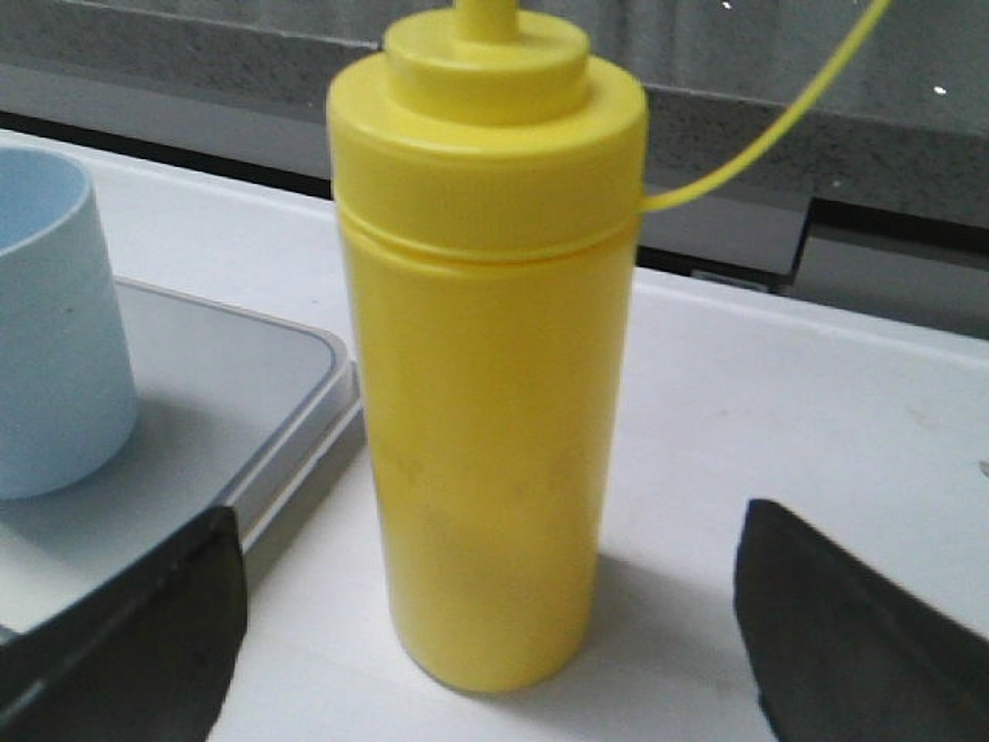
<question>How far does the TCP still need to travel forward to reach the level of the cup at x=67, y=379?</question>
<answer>Estimated 9.4 centimetres.</answer>
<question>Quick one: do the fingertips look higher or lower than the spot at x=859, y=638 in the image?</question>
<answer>The fingertips are higher in the image.</answer>
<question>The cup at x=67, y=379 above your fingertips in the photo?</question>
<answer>Yes.</answer>
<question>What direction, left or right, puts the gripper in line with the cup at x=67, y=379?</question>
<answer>Left, as far as I can tell.</answer>
